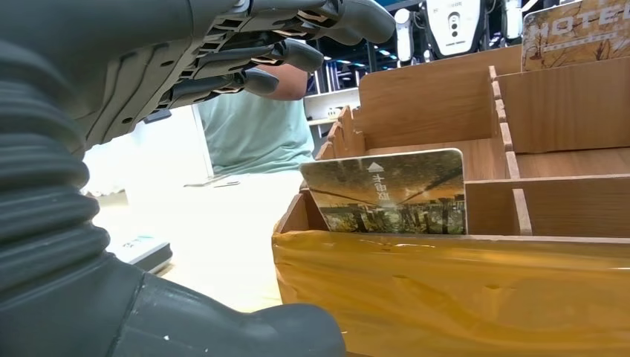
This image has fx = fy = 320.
> The point at (490,56) is how far from the camera? A rough figure will do. Reply in plain English.
It's roughly 21 centimetres from the lens.
> How far is the point at (250,100) from me, looking through this camera? A rough figure will do. Reply in plain English.
92 centimetres from the camera.
> Measure the straight-line distance from the point at (250,100) to the point at (490,56). A rough figure will do. Reply in plain English.
Somewhere around 78 centimetres.
> Camera distance of the point at (337,309)? A rough figure will do. Reply in plain English.
Maybe 14 centimetres.
